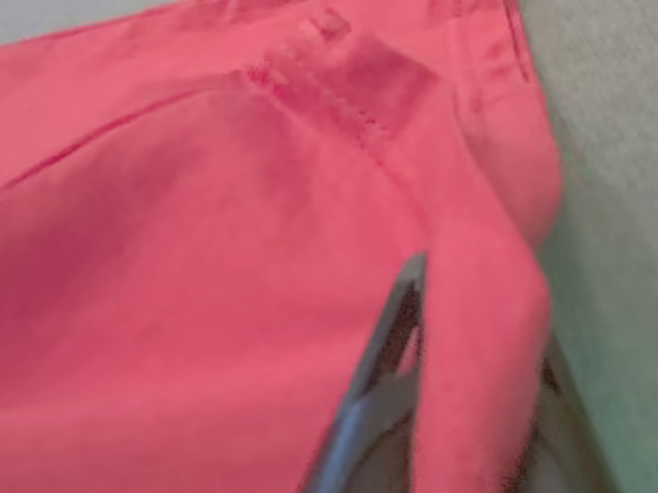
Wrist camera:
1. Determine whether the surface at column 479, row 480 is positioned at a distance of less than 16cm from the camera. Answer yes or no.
Yes.
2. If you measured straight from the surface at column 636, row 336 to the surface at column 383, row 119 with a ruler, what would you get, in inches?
Roughly 3in.
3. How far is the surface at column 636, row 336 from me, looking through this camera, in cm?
Roughly 15cm.
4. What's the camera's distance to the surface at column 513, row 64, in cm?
Roughly 20cm.
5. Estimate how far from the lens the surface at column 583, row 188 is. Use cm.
Roughly 17cm.
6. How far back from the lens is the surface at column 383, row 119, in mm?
Roughly 186mm.
